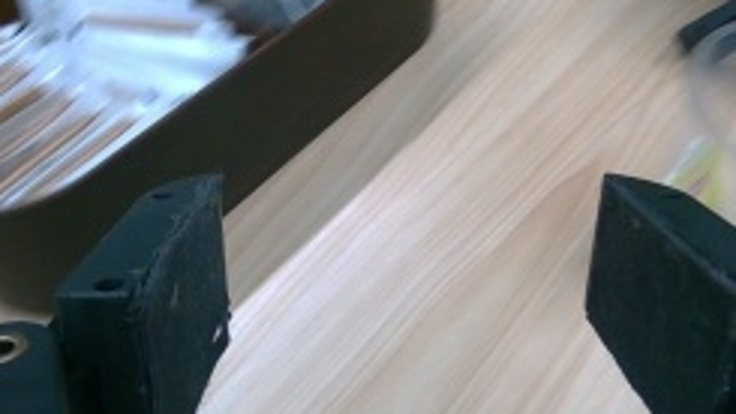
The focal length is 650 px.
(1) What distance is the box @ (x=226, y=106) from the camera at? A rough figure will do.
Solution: I'd say 0.22 m.
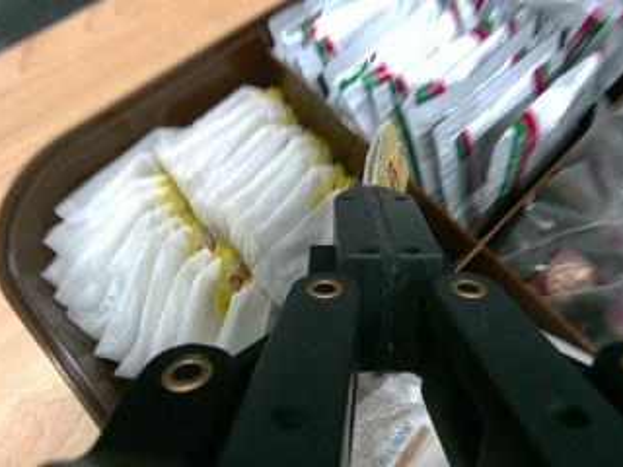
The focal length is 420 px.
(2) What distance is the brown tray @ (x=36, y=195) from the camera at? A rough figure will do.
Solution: I'd say 0.15 m.
